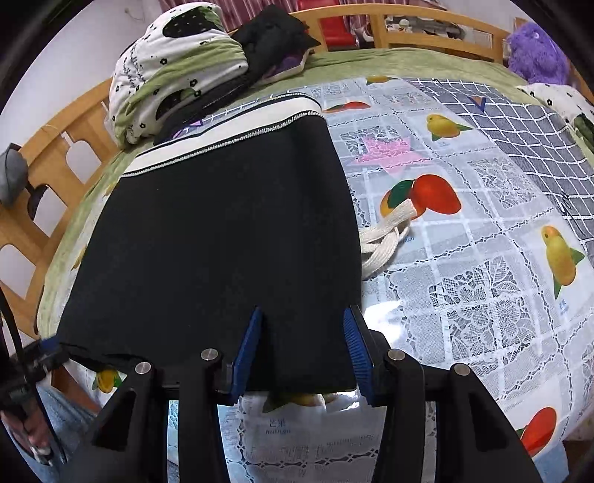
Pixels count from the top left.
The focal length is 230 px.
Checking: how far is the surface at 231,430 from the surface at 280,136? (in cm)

24.1 cm

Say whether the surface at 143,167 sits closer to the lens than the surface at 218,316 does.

no

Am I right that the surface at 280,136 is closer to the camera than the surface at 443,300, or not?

no

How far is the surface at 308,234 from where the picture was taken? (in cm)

13.7 cm

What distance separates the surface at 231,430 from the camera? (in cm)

11.7 cm

